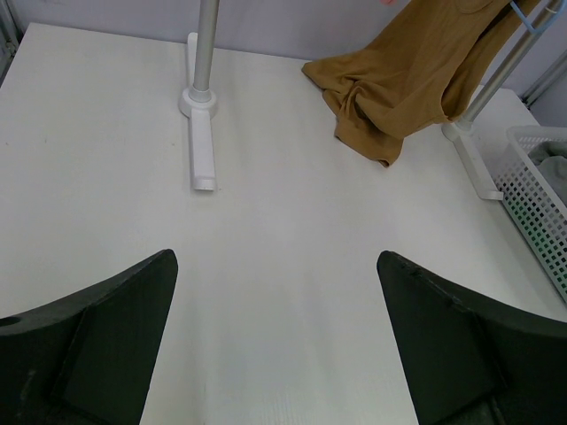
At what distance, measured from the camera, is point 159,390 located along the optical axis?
345 mm

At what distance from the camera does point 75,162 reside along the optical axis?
18.42 inches

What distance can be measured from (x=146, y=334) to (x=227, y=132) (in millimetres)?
489

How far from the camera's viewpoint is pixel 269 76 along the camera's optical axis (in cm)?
68.5

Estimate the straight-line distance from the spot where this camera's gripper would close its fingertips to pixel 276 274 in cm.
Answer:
30.3

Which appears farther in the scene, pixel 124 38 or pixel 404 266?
pixel 124 38

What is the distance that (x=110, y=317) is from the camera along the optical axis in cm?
9.1

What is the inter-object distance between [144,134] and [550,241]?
65.4 centimetres

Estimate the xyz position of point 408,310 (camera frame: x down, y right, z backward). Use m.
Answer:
(0.032, 0.043, -0.118)

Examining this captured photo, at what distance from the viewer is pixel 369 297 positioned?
0.459m

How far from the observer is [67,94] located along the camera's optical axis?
532 millimetres

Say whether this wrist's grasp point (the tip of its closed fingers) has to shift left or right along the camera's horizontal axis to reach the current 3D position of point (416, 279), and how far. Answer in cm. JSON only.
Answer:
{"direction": "right", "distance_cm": 4.5}

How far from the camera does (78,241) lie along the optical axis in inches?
16.08

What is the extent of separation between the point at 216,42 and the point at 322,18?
0.218 m

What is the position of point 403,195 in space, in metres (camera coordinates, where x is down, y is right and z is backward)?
(-0.035, 0.202, -0.586)

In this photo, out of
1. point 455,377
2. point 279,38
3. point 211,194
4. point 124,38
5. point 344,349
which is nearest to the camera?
point 455,377

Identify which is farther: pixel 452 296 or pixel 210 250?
pixel 210 250

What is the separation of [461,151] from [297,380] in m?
0.554

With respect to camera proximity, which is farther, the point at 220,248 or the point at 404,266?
the point at 220,248

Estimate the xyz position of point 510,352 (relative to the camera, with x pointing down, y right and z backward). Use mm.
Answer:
(27, 44, -66)

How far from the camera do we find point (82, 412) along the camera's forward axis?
80 mm

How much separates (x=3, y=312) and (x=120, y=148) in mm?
253

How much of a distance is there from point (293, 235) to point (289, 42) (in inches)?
17.72

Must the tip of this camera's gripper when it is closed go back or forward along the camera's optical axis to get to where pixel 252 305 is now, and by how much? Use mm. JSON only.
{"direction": "forward", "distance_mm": 267}

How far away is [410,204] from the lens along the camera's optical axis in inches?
22.75

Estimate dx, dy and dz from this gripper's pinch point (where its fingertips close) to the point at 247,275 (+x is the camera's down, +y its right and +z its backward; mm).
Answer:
(56, -45, -287)

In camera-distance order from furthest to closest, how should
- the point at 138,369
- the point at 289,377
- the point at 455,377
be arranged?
the point at 289,377 > the point at 138,369 > the point at 455,377
